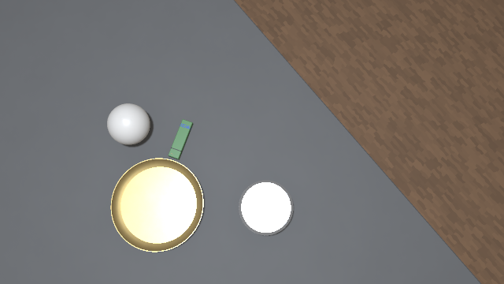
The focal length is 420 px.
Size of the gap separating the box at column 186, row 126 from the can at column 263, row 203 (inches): 4.8
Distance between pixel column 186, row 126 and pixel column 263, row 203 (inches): 7.2
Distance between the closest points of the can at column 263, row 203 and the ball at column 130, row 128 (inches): 7.1
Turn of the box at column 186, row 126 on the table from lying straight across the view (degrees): 71
